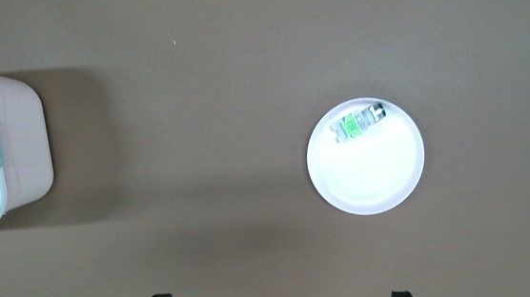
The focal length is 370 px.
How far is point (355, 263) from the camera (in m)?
0.619
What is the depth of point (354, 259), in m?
0.619
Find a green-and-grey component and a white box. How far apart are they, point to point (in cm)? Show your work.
Green-and-grey component: pixel (353, 125), depth ≈ 56.1 cm
White box: pixel (26, 166), depth ≈ 54.1 cm
Difference across the image ≈ 49.0 cm
Depth difference = 56.1 - 54.1 = 2.0 cm
Straight-line distance = √(difference across the image² + depth difference²) = √(49.0² + 2.0²) = 49.0 cm
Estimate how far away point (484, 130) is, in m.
0.587
